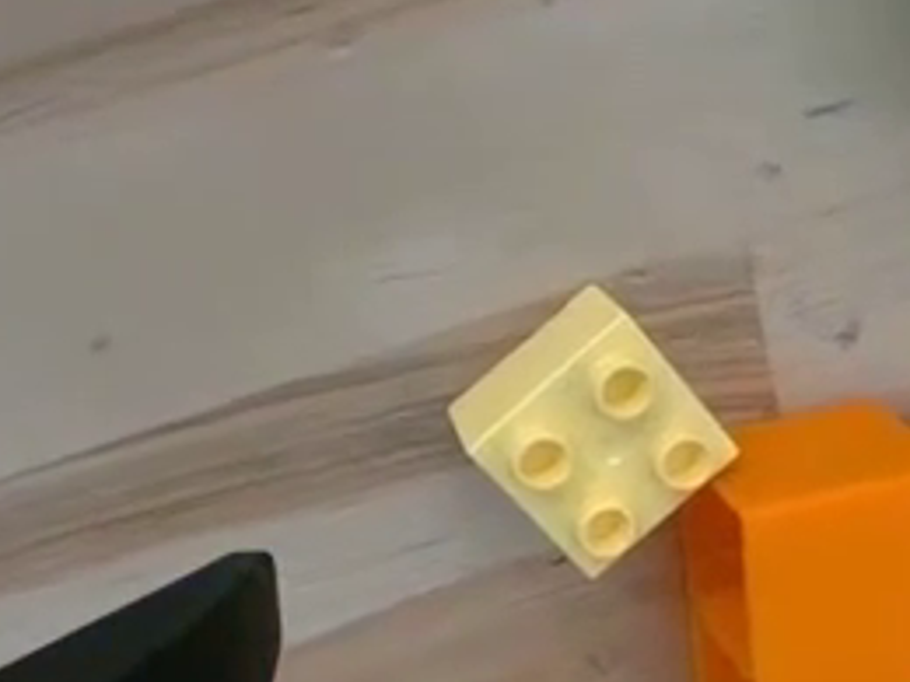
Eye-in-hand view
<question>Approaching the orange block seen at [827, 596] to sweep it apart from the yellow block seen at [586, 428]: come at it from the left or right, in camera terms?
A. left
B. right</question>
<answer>A.</answer>
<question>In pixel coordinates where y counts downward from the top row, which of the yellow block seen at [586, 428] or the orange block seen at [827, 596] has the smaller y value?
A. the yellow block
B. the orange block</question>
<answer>A.</answer>
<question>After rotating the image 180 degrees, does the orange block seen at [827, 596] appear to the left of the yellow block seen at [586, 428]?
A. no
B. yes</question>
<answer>B.</answer>
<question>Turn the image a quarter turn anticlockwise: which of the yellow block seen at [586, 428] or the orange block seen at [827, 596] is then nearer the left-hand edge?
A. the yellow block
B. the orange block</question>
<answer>A.</answer>
